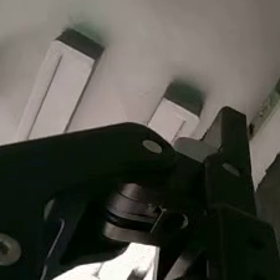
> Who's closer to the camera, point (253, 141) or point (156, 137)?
point (156, 137)
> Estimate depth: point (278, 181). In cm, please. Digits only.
14.0
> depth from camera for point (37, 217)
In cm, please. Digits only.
8.1
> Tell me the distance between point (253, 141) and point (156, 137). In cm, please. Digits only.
10.7
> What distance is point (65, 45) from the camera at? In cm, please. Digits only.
20.1
